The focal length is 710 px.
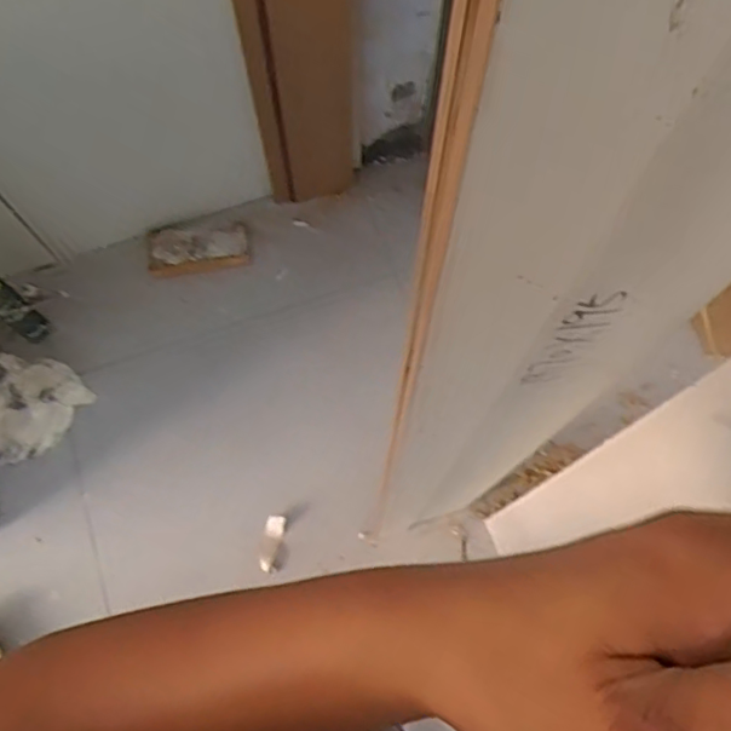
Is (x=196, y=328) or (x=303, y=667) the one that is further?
(x=196, y=328)

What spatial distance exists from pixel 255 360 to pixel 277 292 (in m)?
0.158

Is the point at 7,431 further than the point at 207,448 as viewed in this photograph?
No

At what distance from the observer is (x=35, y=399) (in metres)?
1.343

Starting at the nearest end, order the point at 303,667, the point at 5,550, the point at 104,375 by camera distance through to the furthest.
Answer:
1. the point at 303,667
2. the point at 5,550
3. the point at 104,375

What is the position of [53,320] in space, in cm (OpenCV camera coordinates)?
(-63.0, -9.2, 143.2)

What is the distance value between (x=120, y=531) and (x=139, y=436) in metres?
0.196

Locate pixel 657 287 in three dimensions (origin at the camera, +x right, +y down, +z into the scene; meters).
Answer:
(0.155, -0.041, 0.378)

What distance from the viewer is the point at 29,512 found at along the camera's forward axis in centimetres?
133.5

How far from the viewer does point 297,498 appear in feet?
4.711

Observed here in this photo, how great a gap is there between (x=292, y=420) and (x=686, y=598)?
135.1cm

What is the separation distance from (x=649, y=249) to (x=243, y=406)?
4.187 ft

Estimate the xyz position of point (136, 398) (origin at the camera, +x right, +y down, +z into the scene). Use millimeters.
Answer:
(-473, 69, 1463)

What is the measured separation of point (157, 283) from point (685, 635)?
1.454 m

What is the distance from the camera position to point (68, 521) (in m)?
1.358

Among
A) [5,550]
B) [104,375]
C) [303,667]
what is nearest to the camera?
[303,667]

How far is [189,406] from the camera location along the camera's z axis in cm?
150.3

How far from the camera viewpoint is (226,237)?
1569 millimetres

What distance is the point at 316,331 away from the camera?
1.555 meters

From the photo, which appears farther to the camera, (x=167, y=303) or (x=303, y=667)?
(x=167, y=303)

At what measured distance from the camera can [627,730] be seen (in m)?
0.167

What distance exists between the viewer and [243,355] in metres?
1.547

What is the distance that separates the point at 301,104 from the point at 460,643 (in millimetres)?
1244
